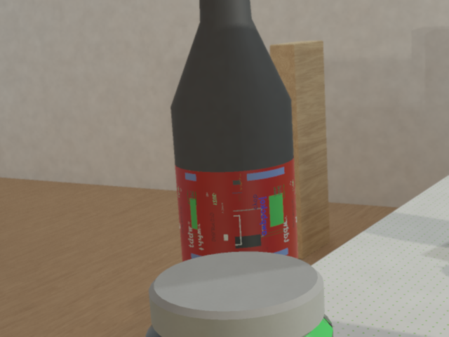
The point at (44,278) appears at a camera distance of 2.87 meters.
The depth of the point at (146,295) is 2.62 meters.
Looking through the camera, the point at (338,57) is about 3.57 meters away.
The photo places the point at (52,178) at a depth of 4.72 meters.
